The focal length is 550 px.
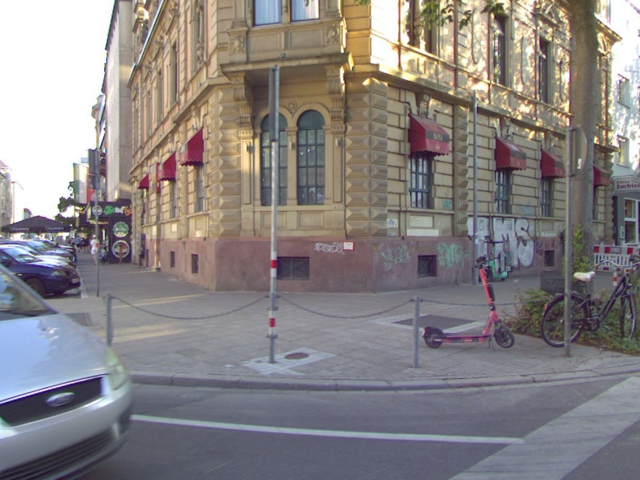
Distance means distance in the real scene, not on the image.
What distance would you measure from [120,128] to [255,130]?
20400mm

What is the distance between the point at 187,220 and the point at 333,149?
6141 millimetres

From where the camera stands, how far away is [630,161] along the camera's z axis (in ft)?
93.0

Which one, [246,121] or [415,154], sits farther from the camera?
[415,154]

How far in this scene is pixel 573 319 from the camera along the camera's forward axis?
293 inches

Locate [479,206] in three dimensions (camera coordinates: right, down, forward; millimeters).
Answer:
(4371, -899, 15990)

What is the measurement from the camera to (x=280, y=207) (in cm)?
1328

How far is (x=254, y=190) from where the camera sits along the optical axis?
43.9 ft

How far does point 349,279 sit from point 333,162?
269 cm

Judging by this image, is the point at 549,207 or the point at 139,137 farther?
the point at 139,137

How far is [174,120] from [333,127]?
6891mm

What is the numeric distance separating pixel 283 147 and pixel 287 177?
2.36 feet

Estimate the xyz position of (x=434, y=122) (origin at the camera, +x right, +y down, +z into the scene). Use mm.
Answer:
(2931, -2949, 14686)

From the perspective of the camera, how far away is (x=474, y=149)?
16.8 meters

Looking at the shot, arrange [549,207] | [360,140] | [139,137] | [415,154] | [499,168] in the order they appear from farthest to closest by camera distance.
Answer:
[139,137]
[549,207]
[499,168]
[415,154]
[360,140]

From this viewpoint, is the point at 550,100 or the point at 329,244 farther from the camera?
the point at 550,100

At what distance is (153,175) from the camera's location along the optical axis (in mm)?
22281

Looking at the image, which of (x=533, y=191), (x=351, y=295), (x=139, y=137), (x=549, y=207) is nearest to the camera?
(x=351, y=295)

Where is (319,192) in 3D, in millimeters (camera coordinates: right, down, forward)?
(-34, -1098, 13255)

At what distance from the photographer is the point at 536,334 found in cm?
840

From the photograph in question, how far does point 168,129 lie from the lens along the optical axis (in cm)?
1911

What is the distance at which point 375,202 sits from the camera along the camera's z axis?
13146 mm

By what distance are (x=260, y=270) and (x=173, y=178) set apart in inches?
328
